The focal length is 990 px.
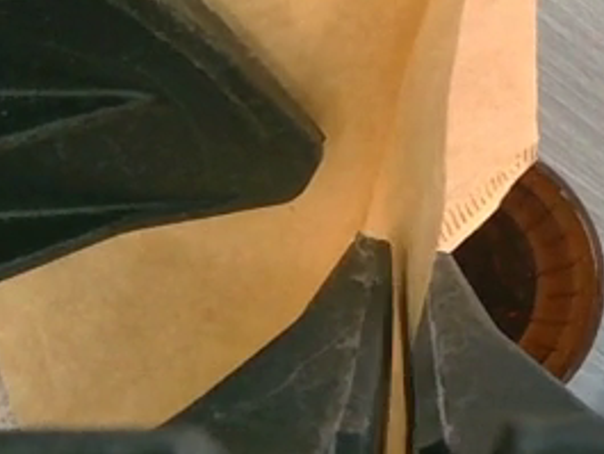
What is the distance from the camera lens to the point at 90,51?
0.355 ft

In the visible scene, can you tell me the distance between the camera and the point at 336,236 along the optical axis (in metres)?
0.151

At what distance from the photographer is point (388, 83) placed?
5.37 inches

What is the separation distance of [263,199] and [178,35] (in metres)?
0.040

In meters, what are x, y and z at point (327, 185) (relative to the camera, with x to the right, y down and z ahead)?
(0.004, -0.006, 0.147)

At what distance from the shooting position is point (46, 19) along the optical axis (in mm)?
102

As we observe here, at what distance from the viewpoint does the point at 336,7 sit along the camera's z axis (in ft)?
0.422

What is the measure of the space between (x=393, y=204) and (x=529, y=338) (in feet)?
0.891

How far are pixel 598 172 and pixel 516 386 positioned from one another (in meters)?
0.389

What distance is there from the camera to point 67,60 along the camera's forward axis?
0.356 ft

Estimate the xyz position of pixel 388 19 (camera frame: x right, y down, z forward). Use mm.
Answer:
(12, -28, 130)

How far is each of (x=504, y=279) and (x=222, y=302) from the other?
27.6cm

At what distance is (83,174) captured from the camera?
0.125m

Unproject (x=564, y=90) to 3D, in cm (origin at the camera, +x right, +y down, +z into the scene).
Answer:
(12.6, -6.5, 45.9)

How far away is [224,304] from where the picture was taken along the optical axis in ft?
0.522

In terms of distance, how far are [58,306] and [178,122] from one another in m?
0.058

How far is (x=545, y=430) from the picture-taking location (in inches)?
1.52
